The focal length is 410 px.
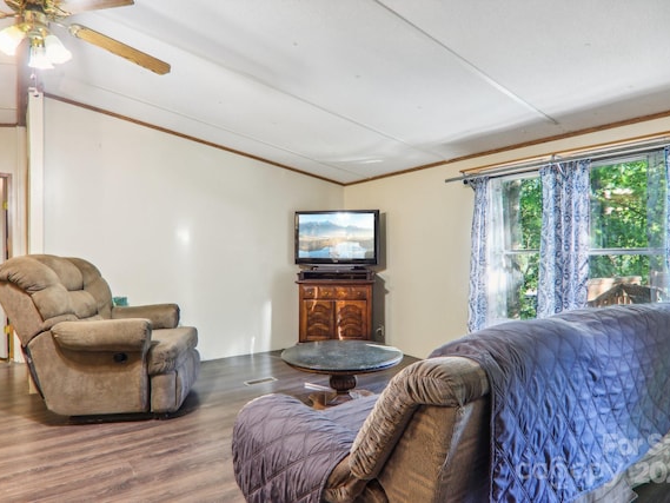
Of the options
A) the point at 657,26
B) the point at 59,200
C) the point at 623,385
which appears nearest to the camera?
the point at 623,385

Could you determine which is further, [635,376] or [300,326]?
[300,326]

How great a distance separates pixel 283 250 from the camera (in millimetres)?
5277

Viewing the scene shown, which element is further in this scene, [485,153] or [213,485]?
[485,153]

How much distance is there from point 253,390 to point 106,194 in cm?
244

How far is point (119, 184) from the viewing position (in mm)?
4195

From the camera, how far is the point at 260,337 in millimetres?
5055

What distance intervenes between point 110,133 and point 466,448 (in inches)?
175

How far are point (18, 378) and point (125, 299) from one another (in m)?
1.22

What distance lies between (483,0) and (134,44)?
2.36 meters

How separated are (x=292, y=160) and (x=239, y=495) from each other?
3857 millimetres

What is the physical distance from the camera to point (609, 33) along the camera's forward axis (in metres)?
2.10

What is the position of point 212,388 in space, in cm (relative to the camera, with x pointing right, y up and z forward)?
(-108, -121, 362)

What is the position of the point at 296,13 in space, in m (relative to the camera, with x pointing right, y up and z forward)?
(-0.22, 1.34, 2.29)

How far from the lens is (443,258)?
4.43 meters

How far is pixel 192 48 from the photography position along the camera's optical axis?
2835 mm

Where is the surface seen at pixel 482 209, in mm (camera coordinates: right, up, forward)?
(1432, 412, 3895)

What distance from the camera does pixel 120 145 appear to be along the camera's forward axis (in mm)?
4211

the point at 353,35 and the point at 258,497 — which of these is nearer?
the point at 258,497

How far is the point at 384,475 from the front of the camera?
105 centimetres

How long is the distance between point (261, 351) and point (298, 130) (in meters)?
2.70

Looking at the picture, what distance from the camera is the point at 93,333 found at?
107 inches

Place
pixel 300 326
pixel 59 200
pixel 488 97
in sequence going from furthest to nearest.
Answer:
pixel 300 326, pixel 59 200, pixel 488 97
